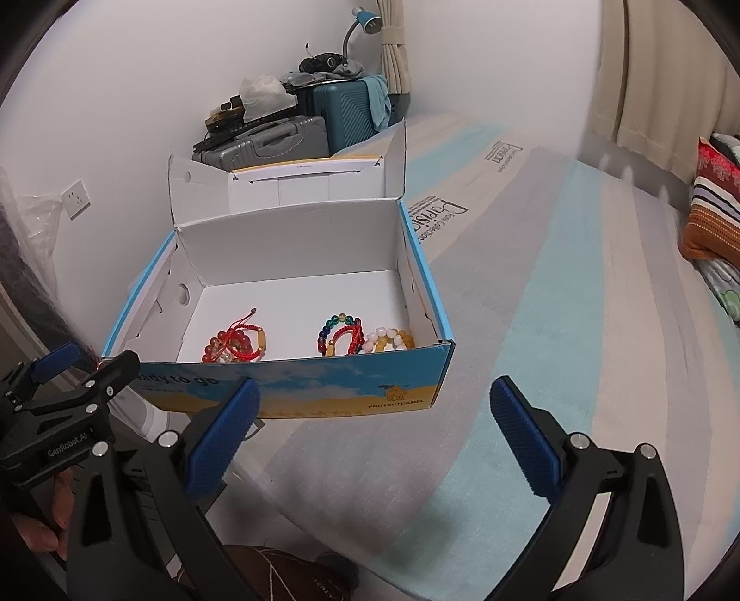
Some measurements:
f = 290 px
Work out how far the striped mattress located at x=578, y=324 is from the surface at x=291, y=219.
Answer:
43.7 centimetres
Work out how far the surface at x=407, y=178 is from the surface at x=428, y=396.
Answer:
60.1 centimetres
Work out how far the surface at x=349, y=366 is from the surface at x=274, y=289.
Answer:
25.5 centimetres
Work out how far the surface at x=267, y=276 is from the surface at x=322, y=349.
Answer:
16.9 centimetres
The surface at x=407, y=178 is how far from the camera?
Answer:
69.6 centimetres
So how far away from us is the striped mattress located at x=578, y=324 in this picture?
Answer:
34.6 centimetres
